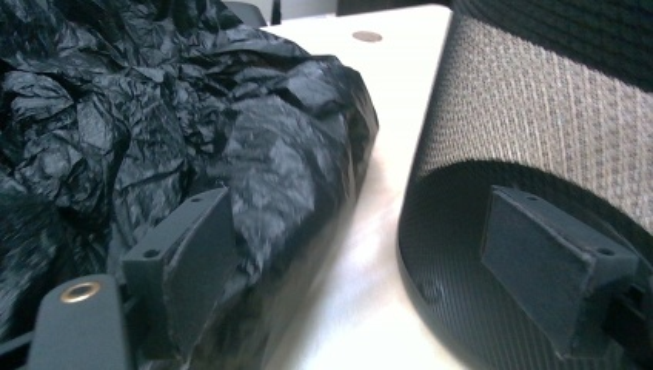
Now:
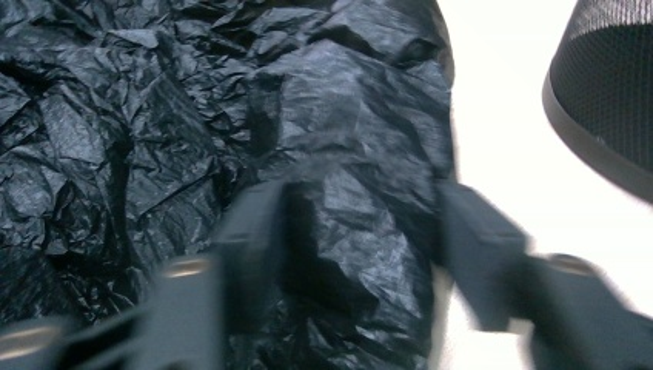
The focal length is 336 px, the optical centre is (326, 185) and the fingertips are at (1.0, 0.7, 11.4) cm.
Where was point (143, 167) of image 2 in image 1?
[133, 157]
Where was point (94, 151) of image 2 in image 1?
[106, 142]
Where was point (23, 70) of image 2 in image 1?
[68, 81]
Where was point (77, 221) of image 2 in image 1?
[81, 186]
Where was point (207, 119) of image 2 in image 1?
[186, 134]
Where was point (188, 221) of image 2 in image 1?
[155, 197]
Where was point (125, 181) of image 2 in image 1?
[119, 164]
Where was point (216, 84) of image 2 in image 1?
[198, 111]
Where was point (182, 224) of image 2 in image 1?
[151, 198]
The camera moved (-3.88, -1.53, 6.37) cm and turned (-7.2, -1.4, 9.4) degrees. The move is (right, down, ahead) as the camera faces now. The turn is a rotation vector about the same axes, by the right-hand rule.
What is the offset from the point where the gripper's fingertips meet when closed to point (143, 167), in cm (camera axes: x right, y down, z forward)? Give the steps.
In image 1: (133, 157)
Lens distortion: small
With the camera's turn undone = (133, 157) rotated by (7.2, 1.4, -9.4) degrees = (136, 146)
Parallax in y = 146 − 167 = -21 px
Pixels from centre = 146 − 185 = -39 px
Depth = (focal length × move down − pixels from centre × move ahead) / parallax = (336 × (-1.53) − (-39) × 6.37) / (-21) = (-514.08 − (-248.43)) / (-21) = -265.65 / (-21) = 12.6 cm
Right of the camera = (x − centre x) × depth / focal length = (143 − 326) × 12.6 / 336 = -6.9 cm
Down from the camera = (y − centre y) × depth / focal length = (167 − 185) × 12.6 / 336 = -0.7 cm
From the fingertips = (right, down, depth) − fingertips = (-6.9, -0.7, 12.6) − (1.0, 0.7, 11.4) = (-7.9, -1.4, 1.2) cm
Between the fingers? no
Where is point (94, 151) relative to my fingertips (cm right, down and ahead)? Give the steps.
In image 1: (106, 142)
Lens distortion: small
With the camera's turn undone = (106, 142) rotated by (7.2, 1.4, -9.4) degrees = (106, 136)
Parallax in y = 136 − 151 = -15 px
Pixels from centre = 136 − 185 = -49 px
Depth = (focal length × move down − pixels from centre × move ahead) / parallax = (336 × (-1.53) − (-49) × 6.37) / (-15) = (-514.08 − (-312.13)) / (-15) = -201.95 / (-15) = 13.5 cm
Right of the camera = (x − centre x) × depth / focal length = (94 − 326) × 13.5 / 336 = -9.3 cm
Down from the camera = (y − centre y) × depth / focal length = (151 − 185) × 13.5 / 336 = -1.4 cm
From the fingertips = (right, down, depth) − fingertips = (-9.3, -1.4, 13.5) − (1.0, 0.7, 11.4) = (-10.3, -2.1, 2.1) cm
Between the fingers? no
